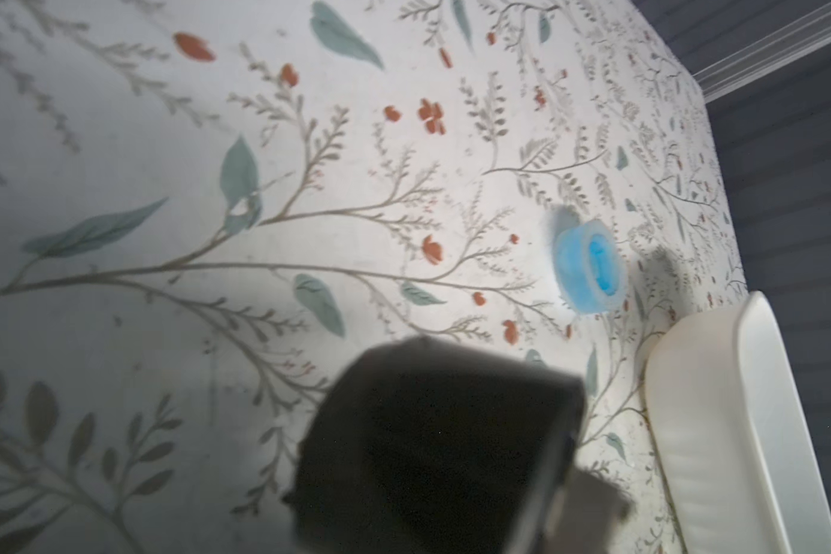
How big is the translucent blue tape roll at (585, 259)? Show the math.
Physical size ≈ 4.8 cm
Edges: (573, 228), (605, 310)
Size in the image = √((605 - 573)² + (310 - 228)²) = 88 px
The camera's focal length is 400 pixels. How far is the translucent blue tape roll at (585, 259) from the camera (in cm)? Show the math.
Distance = focal length · physical size / size in the image = 400 · 4.8 / 88 = 21.8 cm
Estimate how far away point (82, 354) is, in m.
0.089
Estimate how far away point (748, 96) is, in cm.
66.7
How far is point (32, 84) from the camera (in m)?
0.092
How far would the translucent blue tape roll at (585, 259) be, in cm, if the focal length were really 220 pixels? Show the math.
Distance = focal length · physical size / size in the image = 220 · 4.8 / 88 = 12.0 cm
